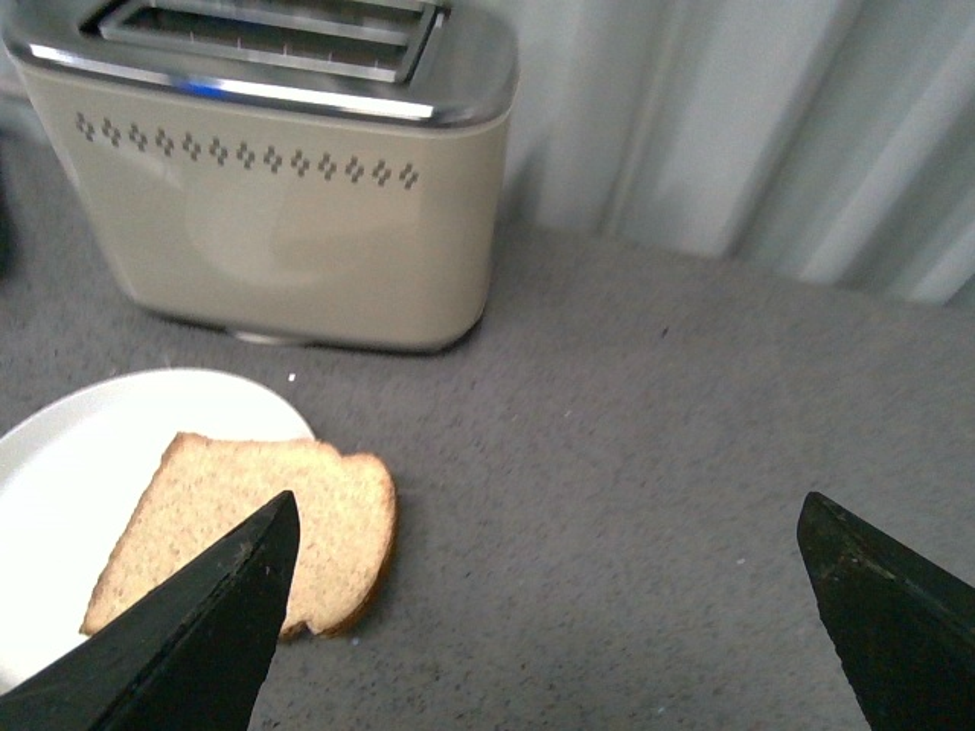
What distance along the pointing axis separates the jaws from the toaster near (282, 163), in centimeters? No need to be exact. about 23 cm
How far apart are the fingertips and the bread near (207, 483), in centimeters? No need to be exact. about 26 cm
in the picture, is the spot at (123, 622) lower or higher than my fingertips lower
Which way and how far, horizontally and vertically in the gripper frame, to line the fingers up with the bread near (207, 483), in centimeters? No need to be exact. left by 15 cm and down by 14 cm
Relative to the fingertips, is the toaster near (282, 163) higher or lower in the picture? higher
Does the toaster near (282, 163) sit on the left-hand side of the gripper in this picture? yes
